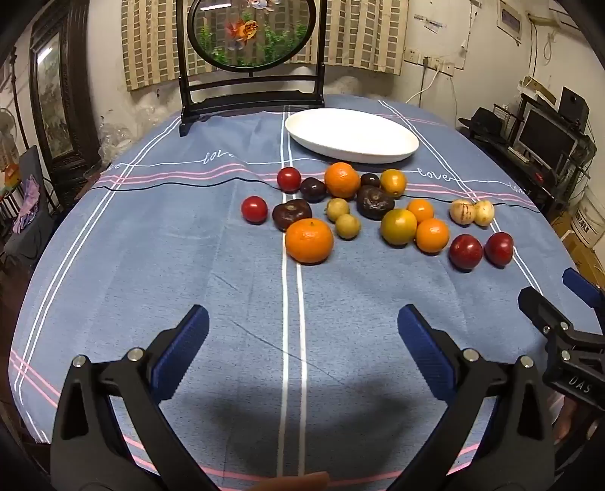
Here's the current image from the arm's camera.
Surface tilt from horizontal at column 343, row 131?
5°.
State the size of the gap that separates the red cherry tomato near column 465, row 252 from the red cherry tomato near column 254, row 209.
20.3 cm.
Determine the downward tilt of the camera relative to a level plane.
49°.
